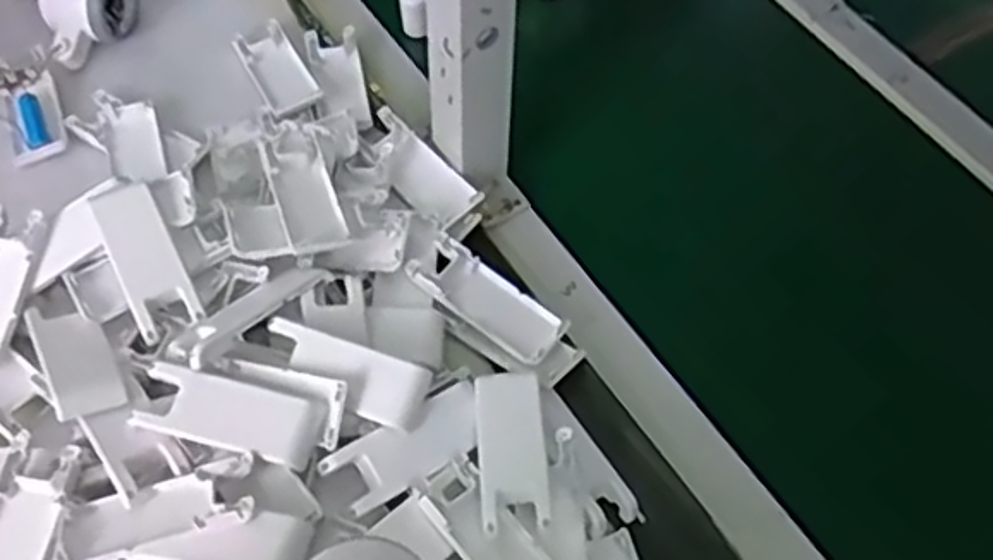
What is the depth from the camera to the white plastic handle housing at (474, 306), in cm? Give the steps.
Edges: (410, 260), (543, 359)
Actual size parallel to the image plane: about 10.7 cm
Apparent size = sqrt((543 - 410)^2 + (359 - 260)^2) = 166 px
Focal length: about 960 px
Distance from the camera = focal length * actual size / apparent size = 960 * 10.7 / 166 = 61.9 cm
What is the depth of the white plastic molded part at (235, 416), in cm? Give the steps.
Edges: (134, 412), (309, 460)
Actual size parallel to the image plane: about 10.3 cm
Apparent size = sqrt((309 - 134)^2 + (460 - 412)^2) = 181 px
Distance from the camera = focal length * actual size / apparent size = 960 * 10.3 / 181 = 54.6 cm
